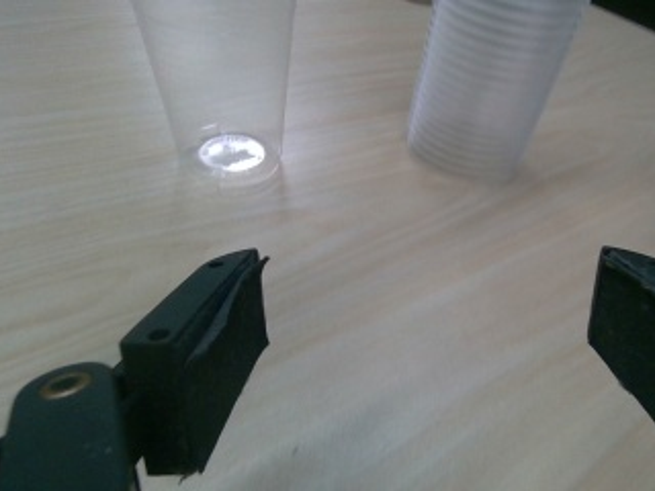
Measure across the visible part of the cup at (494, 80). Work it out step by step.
Actual size ≈ 6.4 cm
Endpoints: (423, 64), (548, 93)
Size in pixels = sqrt((548 - 423)^2 + (93 - 64)^2) = 128 px
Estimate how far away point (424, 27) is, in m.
0.410
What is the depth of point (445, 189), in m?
0.240
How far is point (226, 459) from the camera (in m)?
0.130
